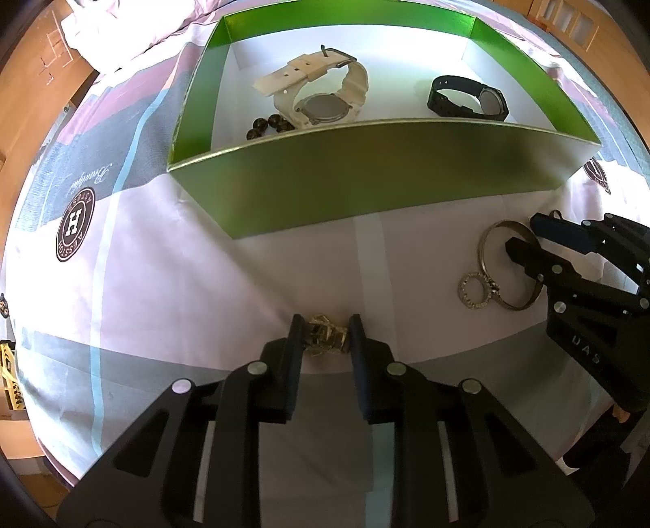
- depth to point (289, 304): 12.9 cm
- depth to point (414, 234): 13.8 cm
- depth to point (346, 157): 8.9 cm
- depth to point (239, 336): 12.5 cm
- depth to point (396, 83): 18.0 cm
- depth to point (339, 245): 13.7 cm
